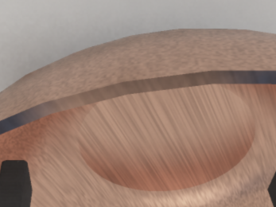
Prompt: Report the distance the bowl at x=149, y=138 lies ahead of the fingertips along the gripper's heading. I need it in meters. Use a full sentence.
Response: For the fingertips to be even with the bowl at x=149, y=138, the arm must advance 0.026 m.

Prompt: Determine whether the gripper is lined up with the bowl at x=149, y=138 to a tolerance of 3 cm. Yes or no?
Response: Yes

